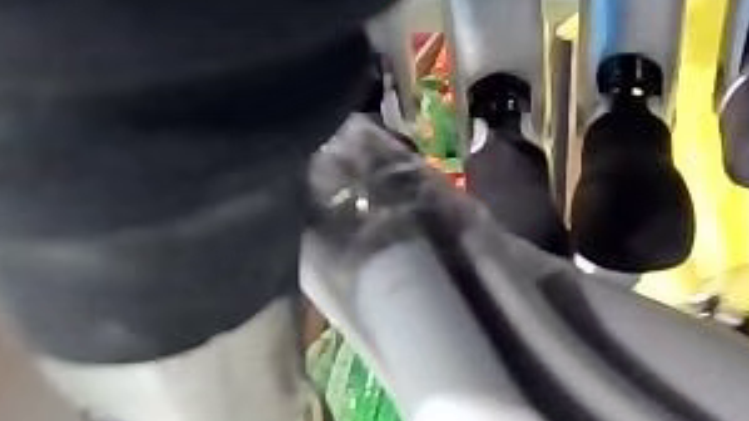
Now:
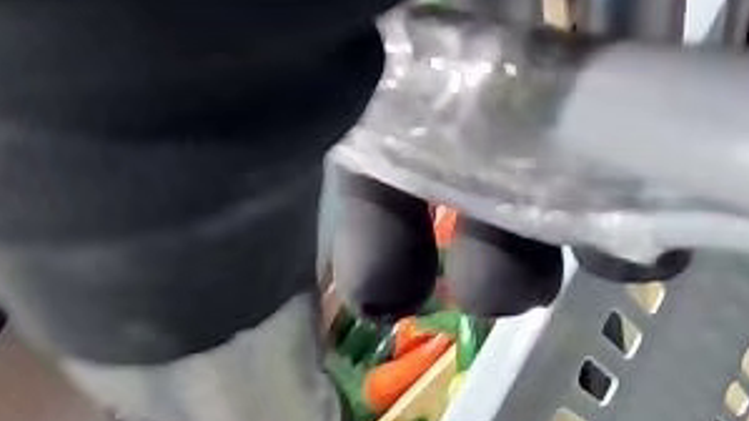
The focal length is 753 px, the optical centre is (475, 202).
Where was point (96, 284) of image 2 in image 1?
on the gripper
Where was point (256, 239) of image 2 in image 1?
on the gripper
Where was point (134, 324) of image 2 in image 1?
on the gripper
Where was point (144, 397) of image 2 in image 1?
on the gripper
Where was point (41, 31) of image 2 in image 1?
on the gripper
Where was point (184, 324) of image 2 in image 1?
on the gripper
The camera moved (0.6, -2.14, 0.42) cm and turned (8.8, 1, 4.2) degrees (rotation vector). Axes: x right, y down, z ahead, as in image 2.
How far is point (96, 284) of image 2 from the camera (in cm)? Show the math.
Same point in image 1: it moves with the camera, so can't triangulate
Depth by eye: about 6.5 cm
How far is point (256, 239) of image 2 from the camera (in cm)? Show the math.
Same point in image 1: it moves with the camera, so can't triangulate
Depth by eye: about 6.7 cm
